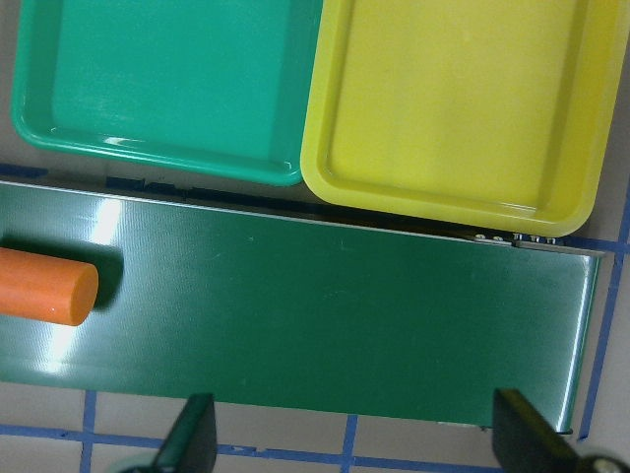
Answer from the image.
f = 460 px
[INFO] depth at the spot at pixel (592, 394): 0.45 m.
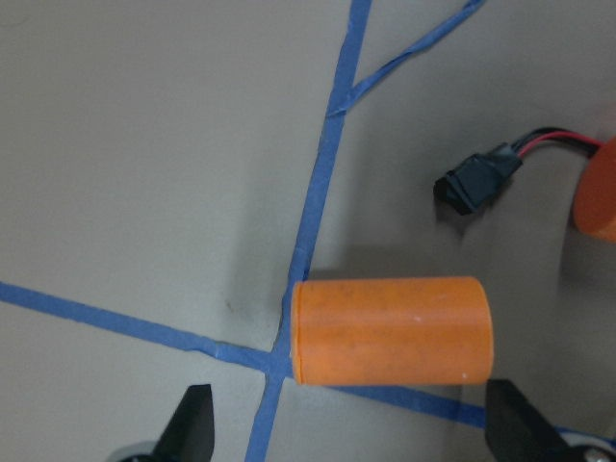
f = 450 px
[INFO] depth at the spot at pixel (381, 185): 0.22 m.
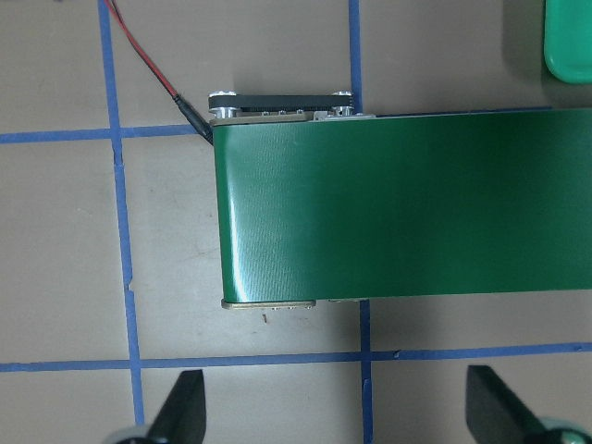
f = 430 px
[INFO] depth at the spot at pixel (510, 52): 0.41 m.
